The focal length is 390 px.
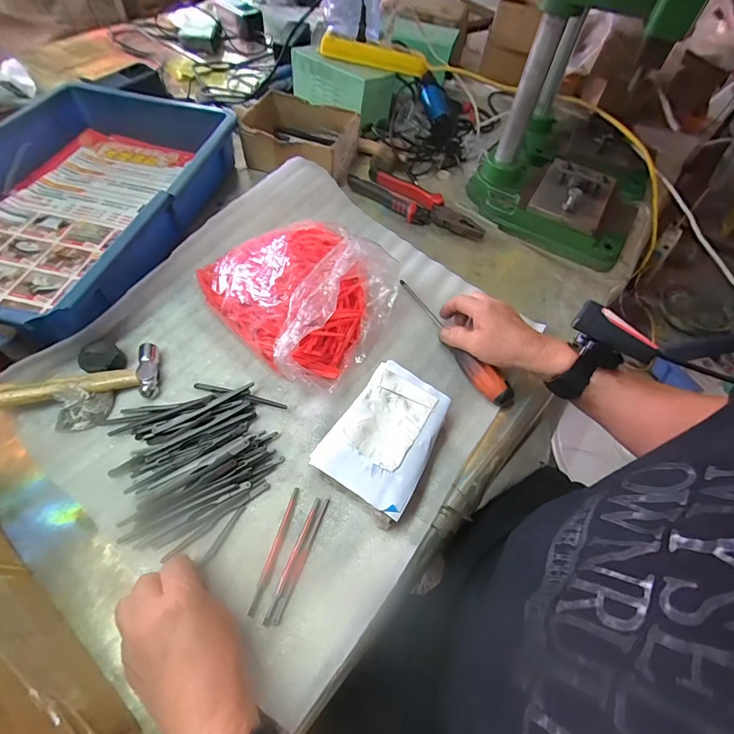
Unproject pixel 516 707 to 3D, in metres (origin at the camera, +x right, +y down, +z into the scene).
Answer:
(0.078, 0.177, 0.200)

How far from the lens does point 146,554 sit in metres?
0.330

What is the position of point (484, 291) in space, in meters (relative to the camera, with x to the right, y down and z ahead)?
(0.159, -0.102, 0.521)

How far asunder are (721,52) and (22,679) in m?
1.462

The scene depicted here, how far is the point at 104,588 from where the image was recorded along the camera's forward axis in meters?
0.316

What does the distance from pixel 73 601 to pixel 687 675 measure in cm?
40.1

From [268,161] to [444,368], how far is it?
1.458 ft

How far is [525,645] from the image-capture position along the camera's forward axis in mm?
219

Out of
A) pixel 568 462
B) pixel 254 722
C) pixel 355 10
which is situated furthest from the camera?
pixel 568 462

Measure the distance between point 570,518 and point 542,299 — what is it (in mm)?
325

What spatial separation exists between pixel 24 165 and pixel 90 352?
376mm

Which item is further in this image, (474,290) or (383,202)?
(383,202)

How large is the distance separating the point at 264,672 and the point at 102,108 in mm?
818

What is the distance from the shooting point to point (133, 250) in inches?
17.77

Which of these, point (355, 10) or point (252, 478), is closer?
point (252, 478)

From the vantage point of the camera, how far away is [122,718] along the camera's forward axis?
0.265 meters

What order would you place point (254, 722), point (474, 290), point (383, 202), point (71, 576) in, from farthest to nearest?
point (383, 202)
point (474, 290)
point (71, 576)
point (254, 722)

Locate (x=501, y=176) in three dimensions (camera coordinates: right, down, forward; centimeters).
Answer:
(21.8, -30.8, 62.2)

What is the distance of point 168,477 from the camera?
1.144 ft

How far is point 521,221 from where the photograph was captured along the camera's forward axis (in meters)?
0.584

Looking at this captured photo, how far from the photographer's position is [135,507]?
340mm

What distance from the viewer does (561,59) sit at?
1.925ft

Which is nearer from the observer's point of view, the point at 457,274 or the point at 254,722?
the point at 254,722
